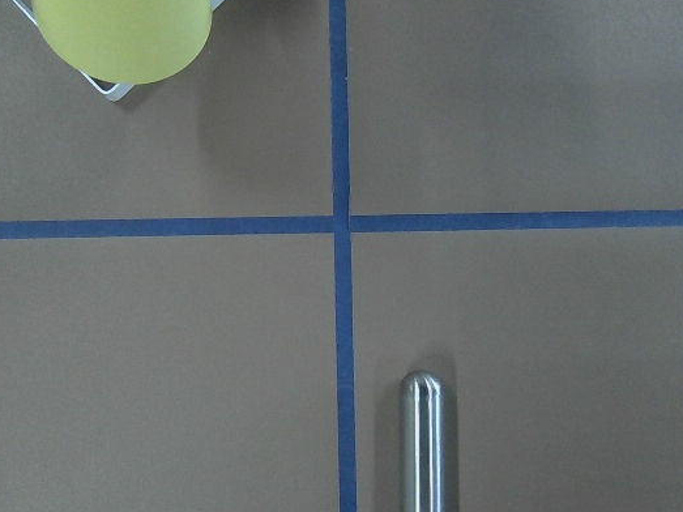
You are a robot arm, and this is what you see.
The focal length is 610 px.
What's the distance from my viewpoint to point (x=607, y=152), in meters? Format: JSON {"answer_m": 0.364}
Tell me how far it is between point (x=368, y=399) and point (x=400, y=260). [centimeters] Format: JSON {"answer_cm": 8.2}
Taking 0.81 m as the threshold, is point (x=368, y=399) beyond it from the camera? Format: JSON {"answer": false}
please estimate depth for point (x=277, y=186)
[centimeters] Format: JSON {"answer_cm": 35.0}
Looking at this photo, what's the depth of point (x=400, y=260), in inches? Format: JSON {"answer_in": 13.9}
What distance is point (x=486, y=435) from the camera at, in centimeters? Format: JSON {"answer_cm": 35.1}
